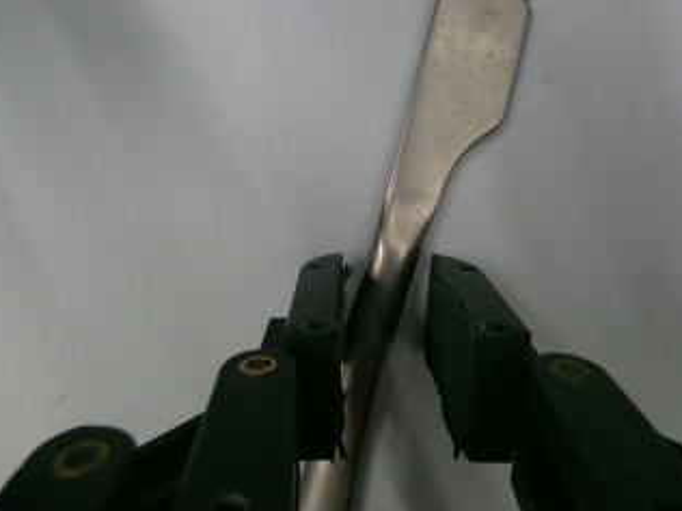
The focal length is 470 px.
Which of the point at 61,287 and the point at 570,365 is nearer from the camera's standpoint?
the point at 570,365

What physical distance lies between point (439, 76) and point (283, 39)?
0.114ft

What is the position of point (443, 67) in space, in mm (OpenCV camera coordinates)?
(22, -40, 100)

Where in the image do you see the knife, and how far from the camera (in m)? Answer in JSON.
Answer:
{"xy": [465, 72], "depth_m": 0.100}

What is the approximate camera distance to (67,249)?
0.362ft

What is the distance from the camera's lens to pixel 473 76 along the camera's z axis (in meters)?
0.100

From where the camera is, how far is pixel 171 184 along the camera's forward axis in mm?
107

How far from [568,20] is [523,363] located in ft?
0.243

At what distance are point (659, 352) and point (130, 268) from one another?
12.1cm

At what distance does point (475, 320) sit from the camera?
0.236 feet

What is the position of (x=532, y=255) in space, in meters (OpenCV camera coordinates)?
(0.042, 0.000, 0.103)

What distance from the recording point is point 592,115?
3.91 inches

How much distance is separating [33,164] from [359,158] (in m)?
0.077

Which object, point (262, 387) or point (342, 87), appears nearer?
point (262, 387)

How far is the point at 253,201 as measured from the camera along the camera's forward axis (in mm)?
106

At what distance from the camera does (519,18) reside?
3.84 inches

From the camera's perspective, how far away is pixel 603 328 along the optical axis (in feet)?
0.338
